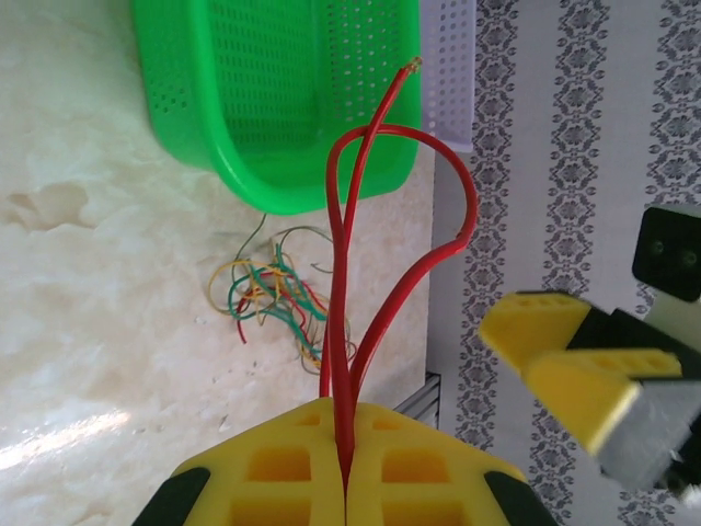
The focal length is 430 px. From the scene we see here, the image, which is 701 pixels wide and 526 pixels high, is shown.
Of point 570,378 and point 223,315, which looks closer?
point 570,378

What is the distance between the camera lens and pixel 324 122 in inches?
17.04

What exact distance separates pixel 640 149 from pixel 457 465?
74.2 centimetres

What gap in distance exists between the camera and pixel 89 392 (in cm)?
26.3

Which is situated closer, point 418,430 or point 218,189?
point 418,430

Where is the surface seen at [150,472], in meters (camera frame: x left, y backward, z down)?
(0.137, -0.304, 0.147)

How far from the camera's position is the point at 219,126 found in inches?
8.42

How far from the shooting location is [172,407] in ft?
1.03

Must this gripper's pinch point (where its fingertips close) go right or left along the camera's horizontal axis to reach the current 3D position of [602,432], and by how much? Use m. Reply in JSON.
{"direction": "right", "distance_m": 0.099}

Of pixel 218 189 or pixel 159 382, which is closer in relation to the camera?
pixel 159 382

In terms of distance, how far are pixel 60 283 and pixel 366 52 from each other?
326 mm

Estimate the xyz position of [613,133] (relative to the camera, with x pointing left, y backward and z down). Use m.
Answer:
(-0.415, -0.654, -0.205)

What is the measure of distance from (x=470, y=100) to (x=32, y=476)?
0.62 meters

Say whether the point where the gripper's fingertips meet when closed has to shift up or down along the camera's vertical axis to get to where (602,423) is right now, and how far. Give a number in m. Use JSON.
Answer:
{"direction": "down", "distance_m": 0.026}

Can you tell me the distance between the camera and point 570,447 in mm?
707

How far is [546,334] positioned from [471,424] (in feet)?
2.08

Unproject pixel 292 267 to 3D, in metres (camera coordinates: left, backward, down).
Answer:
(0.049, -0.425, 0.001)

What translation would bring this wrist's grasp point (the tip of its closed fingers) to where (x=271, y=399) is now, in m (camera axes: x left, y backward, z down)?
(0.070, -0.316, 0.092)

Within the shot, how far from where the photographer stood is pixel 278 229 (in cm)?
40.3

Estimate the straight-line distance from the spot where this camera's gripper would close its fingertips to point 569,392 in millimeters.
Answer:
118

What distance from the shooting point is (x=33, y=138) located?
0.751 ft

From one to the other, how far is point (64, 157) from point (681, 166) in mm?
748

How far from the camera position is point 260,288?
38.1 cm

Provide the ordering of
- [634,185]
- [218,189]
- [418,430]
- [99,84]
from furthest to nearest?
[634,185] > [218,189] > [99,84] > [418,430]

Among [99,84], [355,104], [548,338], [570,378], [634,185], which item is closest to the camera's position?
[570,378]

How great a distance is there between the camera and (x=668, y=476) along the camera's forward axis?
19.3cm

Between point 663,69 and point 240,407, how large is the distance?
2.391 ft
